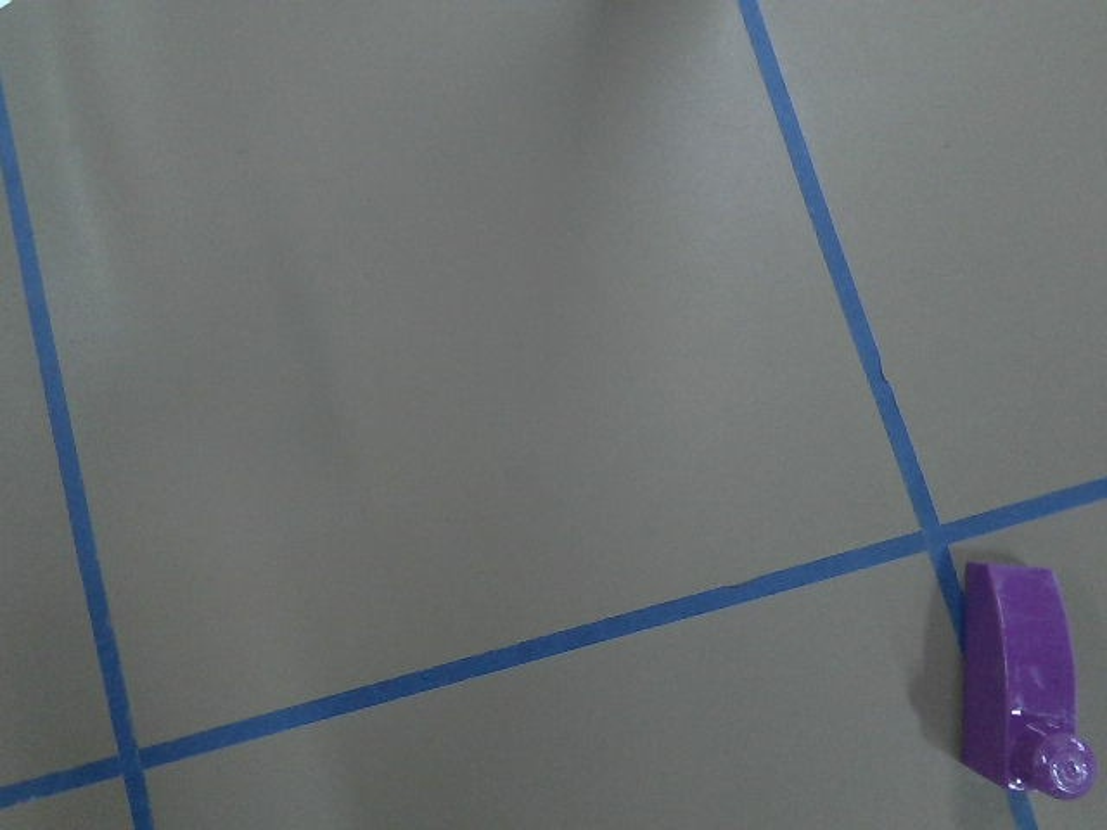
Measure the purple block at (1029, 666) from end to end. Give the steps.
Real size ≈ 9.3 cm
Edge pixels: (1028, 787), (1031, 567)
Size in pixels = √((1031 - 1028)² + (787 - 567)²) = 220 px
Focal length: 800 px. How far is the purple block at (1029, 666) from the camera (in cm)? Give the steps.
Depth = focal length × real size / size in pixels = 800 × 9.3 / 220 = 33.8 cm
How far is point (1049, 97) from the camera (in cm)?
41.6
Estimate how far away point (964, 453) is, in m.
0.40
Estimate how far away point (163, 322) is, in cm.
41.2
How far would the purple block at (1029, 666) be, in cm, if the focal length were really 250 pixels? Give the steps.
Depth = focal length × real size / size in pixels = 250 × 9.3 / 220 = 10.6 cm
